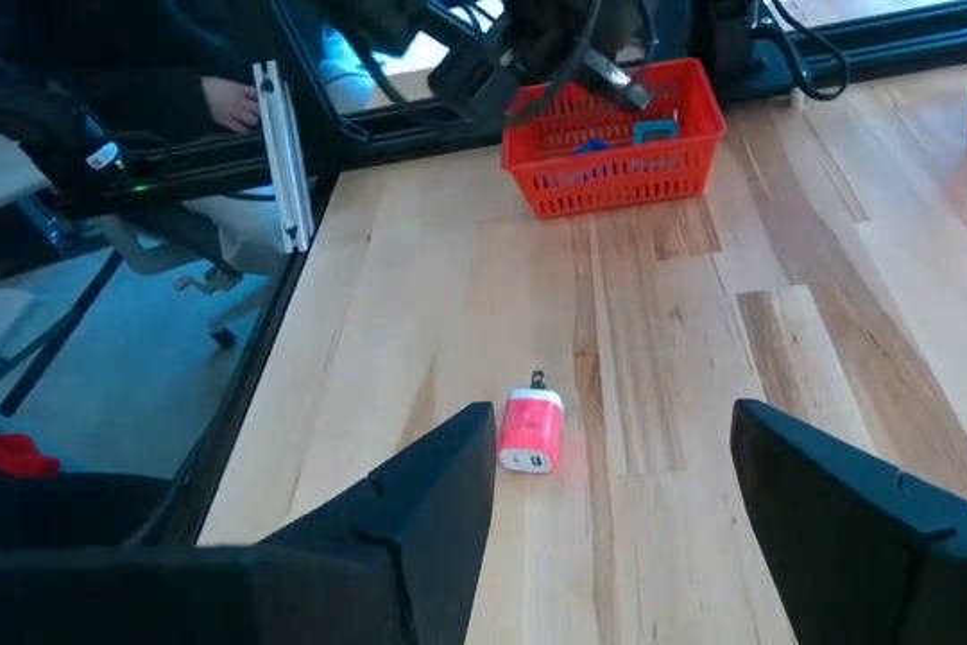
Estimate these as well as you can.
Is the charger inside 40 centimetres of the manipulator's finger tips? Return a boolean.
True
